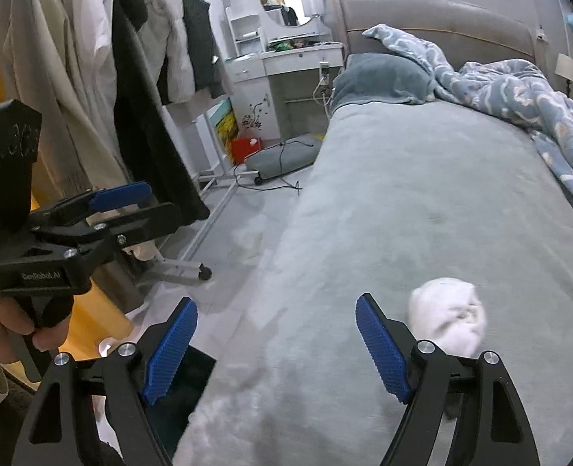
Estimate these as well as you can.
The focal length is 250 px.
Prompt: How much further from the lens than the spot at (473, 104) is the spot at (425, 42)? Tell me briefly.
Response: 24.8 cm.

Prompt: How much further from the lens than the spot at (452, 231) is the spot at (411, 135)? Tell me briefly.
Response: 21.9 cm.

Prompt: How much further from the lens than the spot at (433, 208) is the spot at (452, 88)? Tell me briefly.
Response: 38.5 cm.

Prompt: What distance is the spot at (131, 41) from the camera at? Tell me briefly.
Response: 37.4 cm or so.

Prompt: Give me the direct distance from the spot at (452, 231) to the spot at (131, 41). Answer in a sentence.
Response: That's roughly 72.7 cm.

